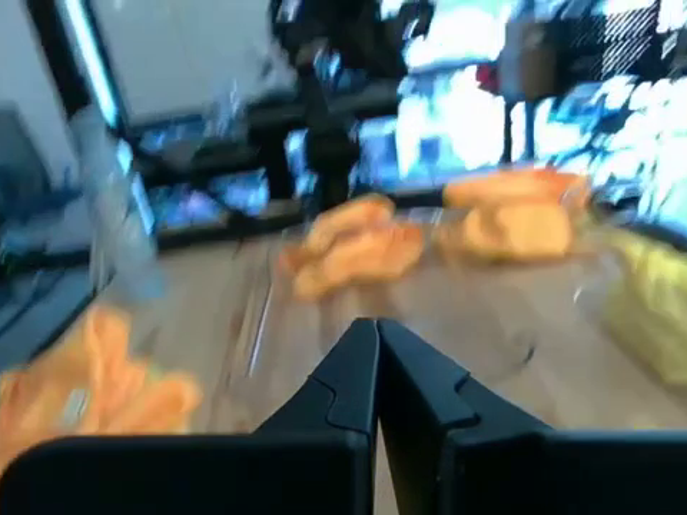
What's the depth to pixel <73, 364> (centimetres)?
34.2
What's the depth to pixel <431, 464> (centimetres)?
6.5
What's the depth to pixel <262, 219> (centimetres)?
75.4
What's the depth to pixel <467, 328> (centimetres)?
45.4
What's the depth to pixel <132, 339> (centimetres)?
51.6
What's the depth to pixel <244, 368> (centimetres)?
44.2
